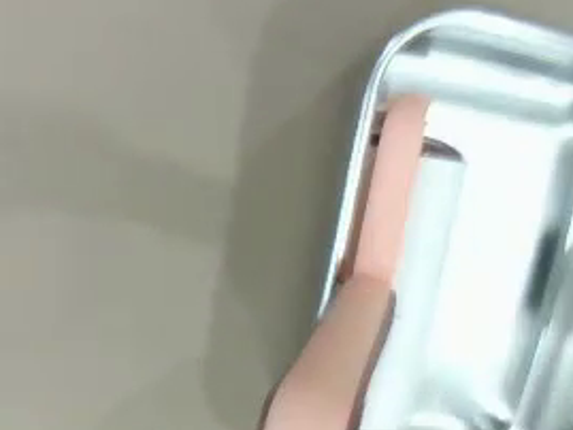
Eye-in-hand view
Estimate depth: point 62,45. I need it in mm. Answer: 263 millimeters
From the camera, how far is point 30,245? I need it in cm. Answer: 27.5 centimeters
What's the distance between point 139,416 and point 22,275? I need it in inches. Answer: 2.9 inches
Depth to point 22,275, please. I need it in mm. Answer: 277 millimeters
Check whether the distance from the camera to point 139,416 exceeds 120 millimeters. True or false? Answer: true
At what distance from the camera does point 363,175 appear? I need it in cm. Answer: 24.4 centimeters
